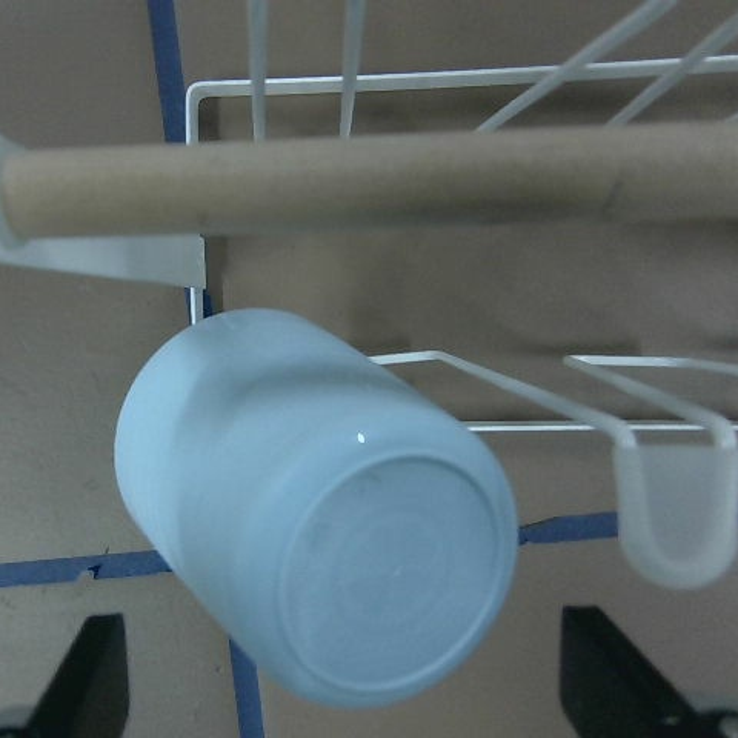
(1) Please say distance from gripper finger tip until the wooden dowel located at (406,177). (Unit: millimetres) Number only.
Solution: 104
